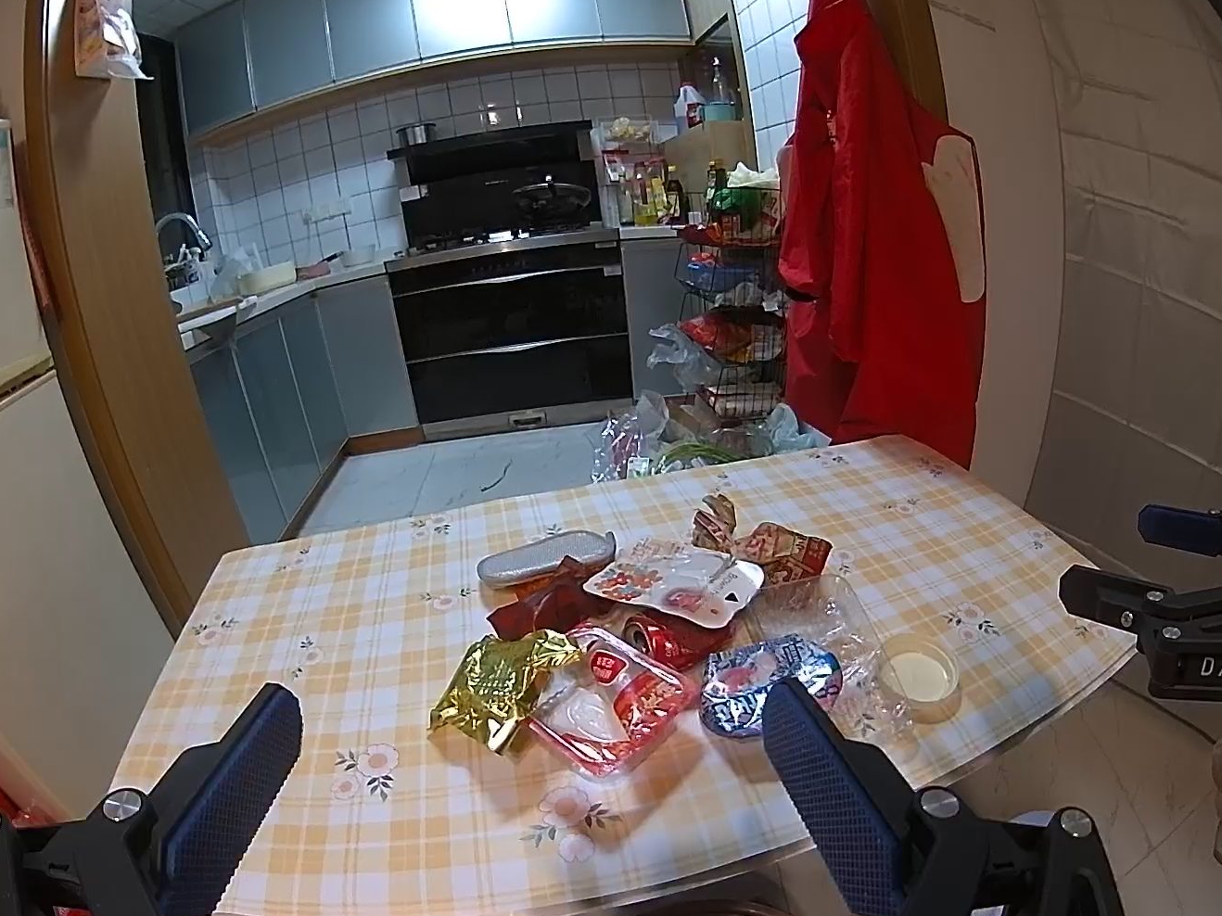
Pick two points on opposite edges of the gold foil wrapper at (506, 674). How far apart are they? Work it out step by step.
Actual size ~ 11.2 cm
Edges: (460, 731), (544, 629)
Size in pixels = sqrt((544 - 460)**2 + (731 - 629)**2) = 132 px
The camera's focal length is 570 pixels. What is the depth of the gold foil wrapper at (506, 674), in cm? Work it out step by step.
Depth = focal length * actual size / size in pixels = 570 * 11.2 / 132 = 48.4 cm
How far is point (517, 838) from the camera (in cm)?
38.1
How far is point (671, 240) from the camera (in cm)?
191.5
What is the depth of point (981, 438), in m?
0.773
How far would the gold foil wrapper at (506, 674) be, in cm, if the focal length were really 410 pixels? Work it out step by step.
Depth = focal length * actual size / size in pixels = 410 * 11.2 / 132 = 34.8 cm
